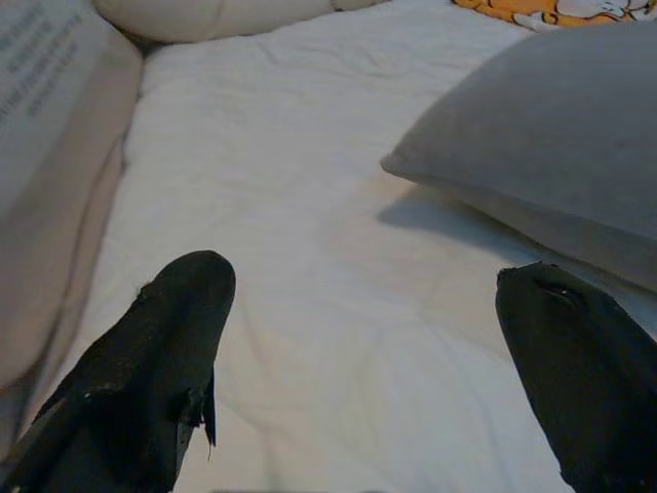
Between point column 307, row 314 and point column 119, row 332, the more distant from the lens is point column 307, row 314.
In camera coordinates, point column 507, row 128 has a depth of 0.297 m.
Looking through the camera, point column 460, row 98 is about 0.329 m away.
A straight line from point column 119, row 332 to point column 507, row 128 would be 0.296 m long.
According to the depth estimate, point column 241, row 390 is 0.288 m from the camera.
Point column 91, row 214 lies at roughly 0.458 m from the camera.
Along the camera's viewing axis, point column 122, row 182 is 0.523 m out.
